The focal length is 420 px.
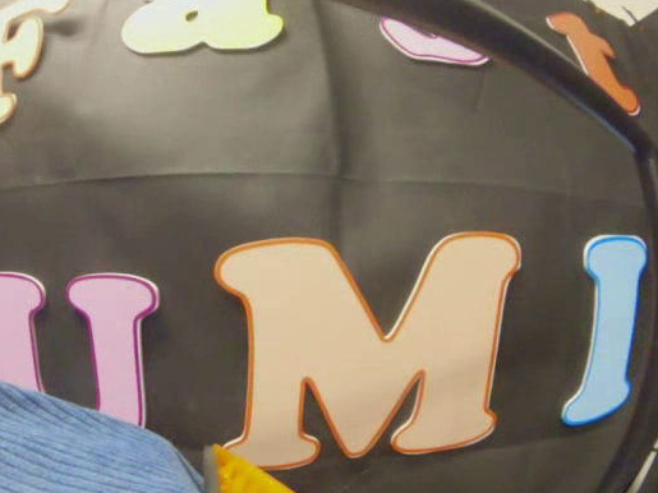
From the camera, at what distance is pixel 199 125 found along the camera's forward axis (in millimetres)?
464

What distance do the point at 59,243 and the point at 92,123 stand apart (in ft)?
0.63

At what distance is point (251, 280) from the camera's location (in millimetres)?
393

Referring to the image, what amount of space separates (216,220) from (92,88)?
1.006 ft

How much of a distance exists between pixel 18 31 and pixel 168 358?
718mm

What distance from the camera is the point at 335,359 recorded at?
0.41 meters

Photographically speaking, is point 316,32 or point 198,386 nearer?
point 198,386

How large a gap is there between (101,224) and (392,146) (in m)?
0.36

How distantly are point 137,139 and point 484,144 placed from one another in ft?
1.48

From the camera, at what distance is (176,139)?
0.45 meters

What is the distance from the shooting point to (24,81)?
0.47m

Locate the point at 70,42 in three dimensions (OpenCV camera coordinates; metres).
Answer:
(-0.377, -0.400, 0.496)

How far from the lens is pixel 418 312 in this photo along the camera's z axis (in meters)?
0.43

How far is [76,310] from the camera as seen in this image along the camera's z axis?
1.313 ft

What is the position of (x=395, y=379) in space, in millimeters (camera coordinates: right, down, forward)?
(79, 156, 418)

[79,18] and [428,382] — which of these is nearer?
[428,382]

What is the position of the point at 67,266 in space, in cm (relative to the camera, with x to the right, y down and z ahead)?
(-30.5, 2.3, 40.8)

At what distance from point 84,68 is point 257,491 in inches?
25.21

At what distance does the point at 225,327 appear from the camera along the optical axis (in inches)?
16.10

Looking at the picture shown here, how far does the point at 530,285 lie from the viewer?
47.2cm

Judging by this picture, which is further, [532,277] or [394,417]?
[532,277]
